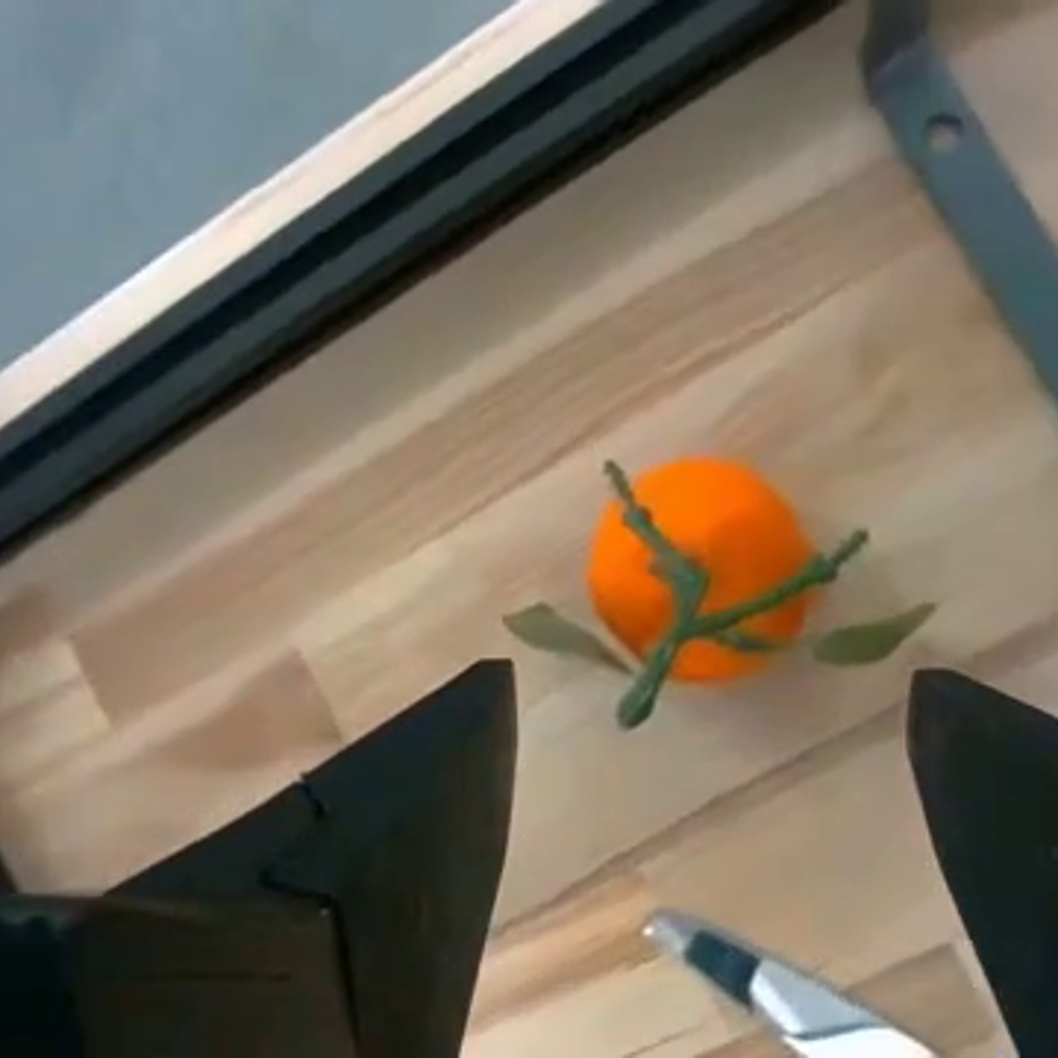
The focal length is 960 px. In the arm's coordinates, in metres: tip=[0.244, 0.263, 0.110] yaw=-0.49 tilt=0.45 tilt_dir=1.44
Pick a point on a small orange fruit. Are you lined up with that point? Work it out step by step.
Small orange fruit: pixel (692, 565)
Going straight down, the gripper lands at: (749, 664)
Error right in the image ≈ -0.010 m
Error up in the image ≈ 0.019 m
Image right, in the arm's axes = (cos(yaw), sin(yaw)) = (cos(-0.49), sin(-0.49)) = (0.882, -0.471)
Image up, in the arm's axes = (-sin(yaw), cos(yaw)) = (0.471, 0.882)
Move = error right * image right + error up * image up = -0.010 * (0.882, -0.471) + 0.019 * (0.471, 0.882) = (0.000, 0.021) m
Goal = tip + move = (0.244, 0.263) + (0.000, 0.021) = (0.244, 0.284) m
Distance to move = sqrt(0.000^2 + 0.021^2) = 0.021 m
Lined up (within 0.02 m)? 0.021 >= 0.02, so no
